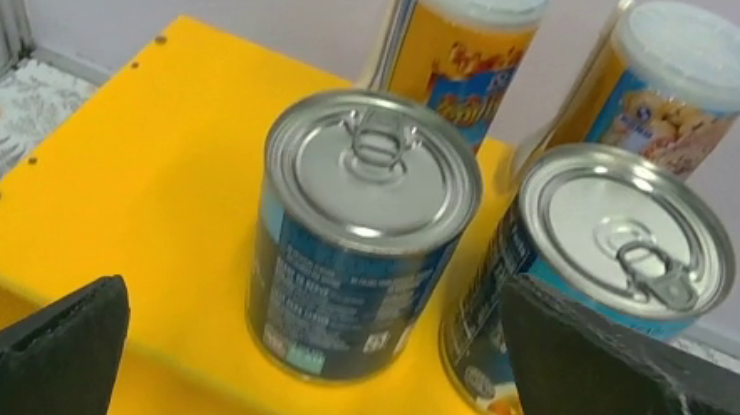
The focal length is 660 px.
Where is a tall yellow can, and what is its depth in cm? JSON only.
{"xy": [462, 19], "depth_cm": 28.2}
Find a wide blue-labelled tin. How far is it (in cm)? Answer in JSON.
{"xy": [362, 231], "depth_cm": 23.6}
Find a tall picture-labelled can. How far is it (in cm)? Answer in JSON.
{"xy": [680, 86], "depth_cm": 27.1}
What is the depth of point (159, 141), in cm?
39.4
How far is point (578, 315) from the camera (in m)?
0.111
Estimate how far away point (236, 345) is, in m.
0.317
